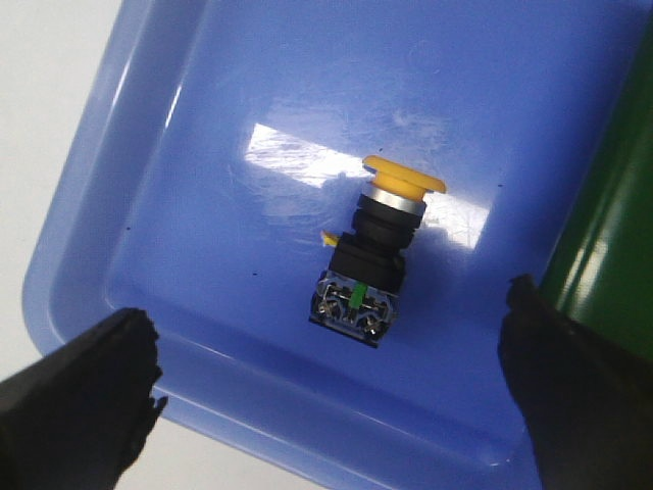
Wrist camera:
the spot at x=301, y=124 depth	24 centimeters
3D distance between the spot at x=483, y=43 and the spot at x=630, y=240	12 centimeters
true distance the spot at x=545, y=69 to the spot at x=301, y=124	12 centimeters
